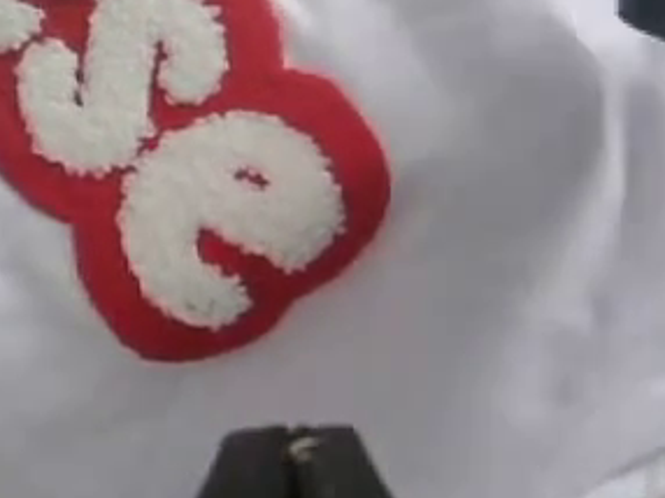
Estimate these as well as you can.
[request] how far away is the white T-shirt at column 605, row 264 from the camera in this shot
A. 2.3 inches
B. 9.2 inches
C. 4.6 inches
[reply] B
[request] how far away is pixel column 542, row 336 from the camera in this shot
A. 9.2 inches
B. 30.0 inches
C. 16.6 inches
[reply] A
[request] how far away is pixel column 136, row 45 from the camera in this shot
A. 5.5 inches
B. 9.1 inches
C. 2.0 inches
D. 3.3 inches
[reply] B
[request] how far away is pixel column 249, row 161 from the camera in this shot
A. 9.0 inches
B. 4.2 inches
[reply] A
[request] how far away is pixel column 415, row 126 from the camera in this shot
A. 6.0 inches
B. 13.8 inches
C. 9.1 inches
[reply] C
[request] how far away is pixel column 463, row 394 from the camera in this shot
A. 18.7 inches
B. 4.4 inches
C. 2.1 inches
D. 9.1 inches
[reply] D
